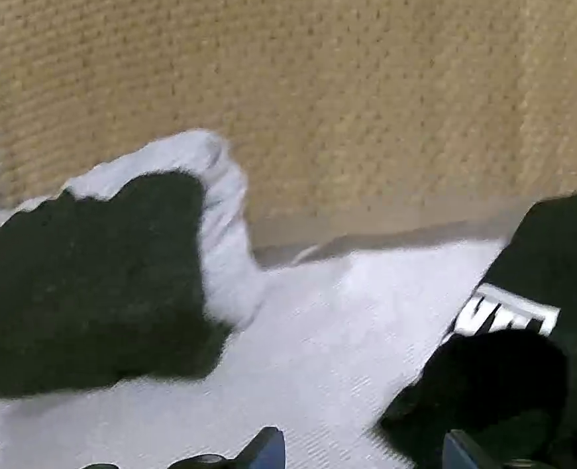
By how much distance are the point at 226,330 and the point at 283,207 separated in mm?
133

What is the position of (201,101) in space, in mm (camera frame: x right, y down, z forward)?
(-74, -112, 401)

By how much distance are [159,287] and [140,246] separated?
0.032 m

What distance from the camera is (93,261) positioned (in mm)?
312

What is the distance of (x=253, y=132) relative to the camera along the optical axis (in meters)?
0.412

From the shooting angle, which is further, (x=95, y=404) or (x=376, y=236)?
(x=376, y=236)

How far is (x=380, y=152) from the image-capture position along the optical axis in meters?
0.417

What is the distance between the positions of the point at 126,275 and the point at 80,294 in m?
0.035

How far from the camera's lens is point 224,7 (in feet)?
1.187

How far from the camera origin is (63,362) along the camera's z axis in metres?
0.301

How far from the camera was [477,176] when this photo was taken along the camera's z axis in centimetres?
42.3

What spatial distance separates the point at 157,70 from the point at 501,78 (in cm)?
29.3

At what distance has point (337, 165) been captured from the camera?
1.377 ft

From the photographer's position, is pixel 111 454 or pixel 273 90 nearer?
pixel 111 454

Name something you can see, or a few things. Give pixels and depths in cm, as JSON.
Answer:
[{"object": "pale grey cloth", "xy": [226, 222], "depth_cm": 35.5}]

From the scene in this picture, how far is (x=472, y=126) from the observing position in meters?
0.412

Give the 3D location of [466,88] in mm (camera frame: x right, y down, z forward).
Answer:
(149, -133, 403)
